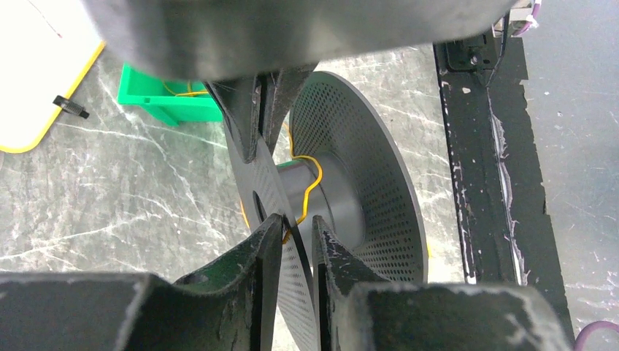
Is the spot at <343, 164> nearer than 41 cm to the camera or not? Reply YES or NO.
Answer:
YES.
Which has the larger distance to the camera, the spot at <595, 199> or the spot at <219, 279>? Answer in a sentence.
Answer:
The spot at <595, 199> lies farther out.
Range to the spot at <36, 291>? Round it. Answer in a sentence.
Answer:
I'd say 3 cm.
I'd like the distance from the camera to the spot at <528, 20>. Round it. Tell me briefly.
Answer:
Roughly 45 cm.
Straight-line distance, the spot at <219, 279> to the spot at <549, 82>? Round it. Tell me briefly.
Answer:
Somewhere around 54 cm.
Find the distance between the spot at <549, 82> and the camera. Round it. Answer in a sentence.
Answer:
Its depth is about 44 cm.
